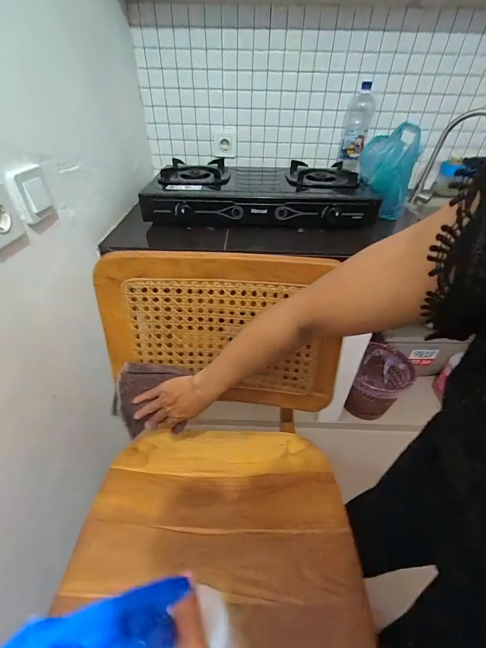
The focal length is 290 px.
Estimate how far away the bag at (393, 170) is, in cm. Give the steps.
Edges: (412, 123), (381, 219)
Physical span: about 29.2 cm
Apparent span = sqrt((412 - 381)^2 + (219 - 123)^2) = 101 px
Distance from the camera = focal length * physical span / apparent span = 290 * 29.2 / 101 = 83.8 cm
